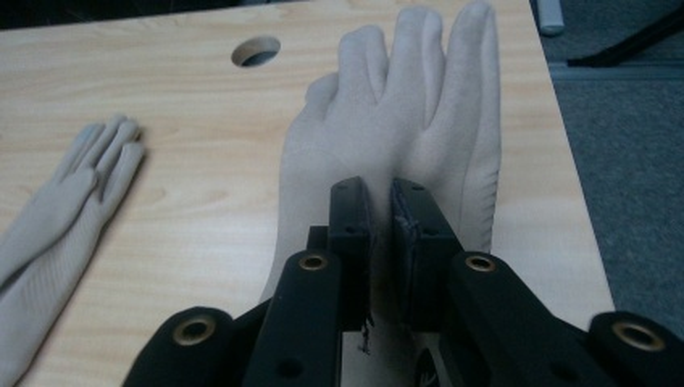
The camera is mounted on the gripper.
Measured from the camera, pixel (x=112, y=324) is 207 mm away.
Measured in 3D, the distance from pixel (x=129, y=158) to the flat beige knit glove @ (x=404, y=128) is 237 mm.
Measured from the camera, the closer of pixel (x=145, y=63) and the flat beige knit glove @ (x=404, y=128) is the flat beige knit glove @ (x=404, y=128).
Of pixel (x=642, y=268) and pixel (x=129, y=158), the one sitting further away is pixel (x=642, y=268).
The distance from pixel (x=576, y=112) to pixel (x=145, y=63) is 1041 mm.
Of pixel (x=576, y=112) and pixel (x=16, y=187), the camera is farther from pixel (x=576, y=112).
